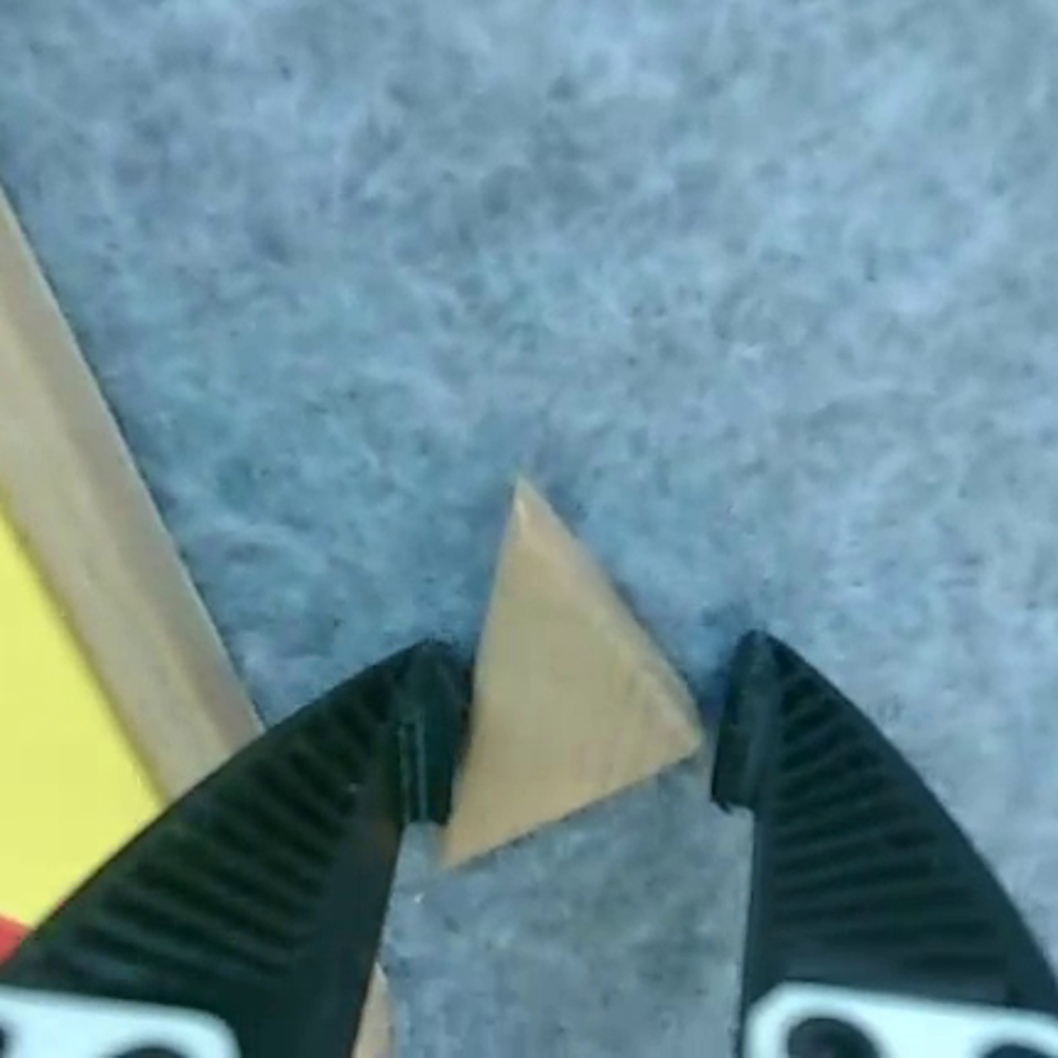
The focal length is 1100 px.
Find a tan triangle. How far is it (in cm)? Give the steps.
Pixel: (563, 686)
Edge pixels: (473, 670), (698, 712)
Span in the image = √((698 − 473)² + (712 − 670)²) = 229 px
Physical span ≈ 2.5 cm
Depth = focal length × physical span / span in the image = 1100 × 2.5 / 229 = 12.0 cm
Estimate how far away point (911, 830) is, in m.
0.093
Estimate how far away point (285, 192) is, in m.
0.103
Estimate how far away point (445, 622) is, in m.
0.120
